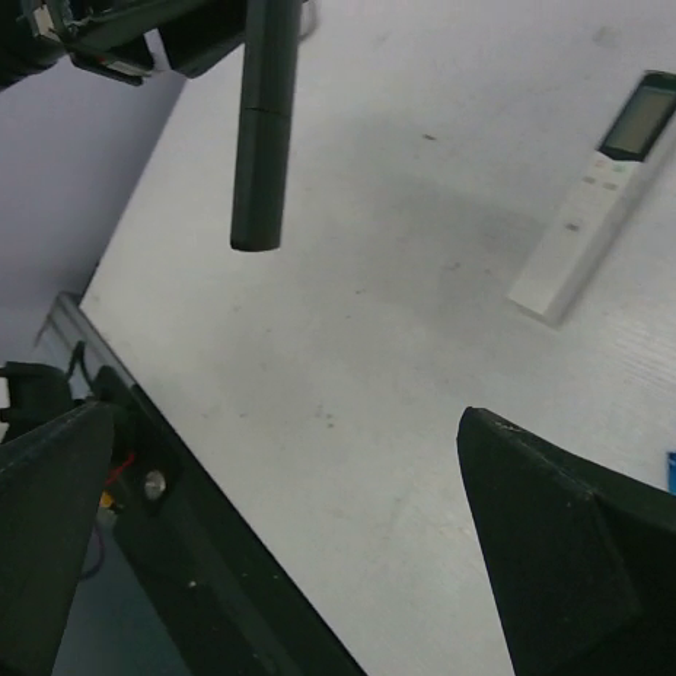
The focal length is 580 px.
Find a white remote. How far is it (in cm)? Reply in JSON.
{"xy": [657, 109], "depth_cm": 31.5}
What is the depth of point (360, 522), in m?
0.413
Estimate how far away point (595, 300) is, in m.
0.340
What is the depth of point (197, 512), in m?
0.529
